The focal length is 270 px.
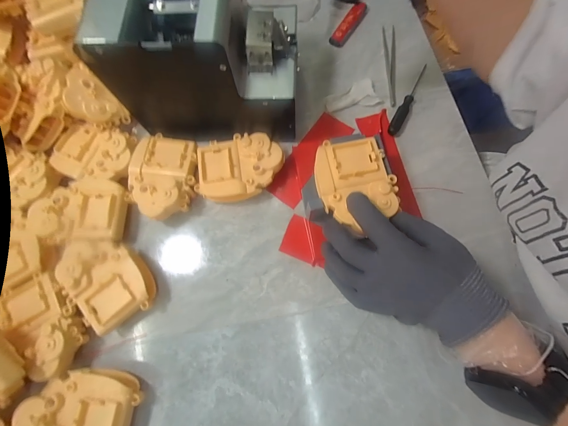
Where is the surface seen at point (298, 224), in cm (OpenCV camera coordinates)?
(1.7, 1.3, 31.6)

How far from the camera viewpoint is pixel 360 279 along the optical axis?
0.233 m

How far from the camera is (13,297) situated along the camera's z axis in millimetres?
282

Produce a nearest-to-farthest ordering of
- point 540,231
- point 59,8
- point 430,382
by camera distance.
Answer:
point 540,231 → point 430,382 → point 59,8

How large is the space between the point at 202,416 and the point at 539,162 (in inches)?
15.71

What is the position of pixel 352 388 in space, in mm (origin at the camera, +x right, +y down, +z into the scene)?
(67, 173, 267)

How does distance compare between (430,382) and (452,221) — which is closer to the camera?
(430,382)

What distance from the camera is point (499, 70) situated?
10.50 inches

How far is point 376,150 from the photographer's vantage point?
0.274m

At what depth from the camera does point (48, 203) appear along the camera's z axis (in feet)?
0.995

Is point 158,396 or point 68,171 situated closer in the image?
point 158,396

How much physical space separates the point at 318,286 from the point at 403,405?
13.5 cm

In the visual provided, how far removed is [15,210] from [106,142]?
0.430 feet

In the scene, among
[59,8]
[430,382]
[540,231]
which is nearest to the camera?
[540,231]

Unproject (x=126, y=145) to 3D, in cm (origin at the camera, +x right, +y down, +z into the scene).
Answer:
(-18.5, -8.0, 32.0)

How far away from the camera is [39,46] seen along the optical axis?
1.077ft

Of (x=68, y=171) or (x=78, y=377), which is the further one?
(x=68, y=171)

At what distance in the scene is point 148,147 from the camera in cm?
31.6

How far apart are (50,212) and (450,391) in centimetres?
45.1

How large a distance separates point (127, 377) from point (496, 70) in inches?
18.80

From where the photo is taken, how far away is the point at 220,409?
0.880 feet

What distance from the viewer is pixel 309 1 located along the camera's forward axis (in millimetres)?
400

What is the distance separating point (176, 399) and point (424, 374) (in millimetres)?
249
